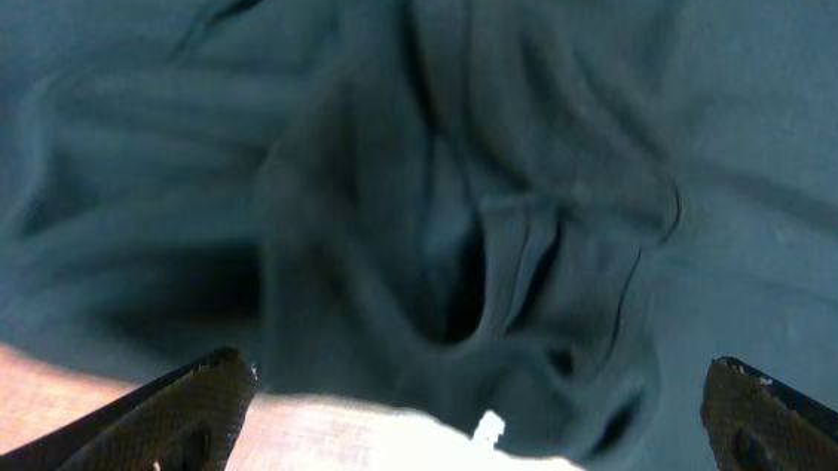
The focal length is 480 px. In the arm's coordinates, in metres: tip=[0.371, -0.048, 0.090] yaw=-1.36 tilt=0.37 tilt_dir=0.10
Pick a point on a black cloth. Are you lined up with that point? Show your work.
Black cloth: at (499, 173)
Spot straight below the gripper: (464, 270)
Gap right in the picture ≈ 0.014 m
Gap up in the picture ≈ 0.038 m
Picture right, in the arm's axes = (cos(yaw), sin(yaw)) = (cos(-1.36), sin(-1.36)) = (0.209, -0.978)
Picture up, in the arm's axes = (-sin(yaw), cos(yaw)) = (0.978, 0.209)
Move = gap right × picture right + gap up × picture up = 0.014 × (0.209, -0.978) + 0.038 × (0.978, 0.209) = (0.040, -0.006) m
Goal = tip + move = (0.371, -0.048) + (0.040, -0.006) = (0.411, -0.054) m
Distance to move = √(0.040² + (-0.006)²) = 0.040 m
Lined up (within 0.02 m)? 0.040 ≥ 0.02, so no
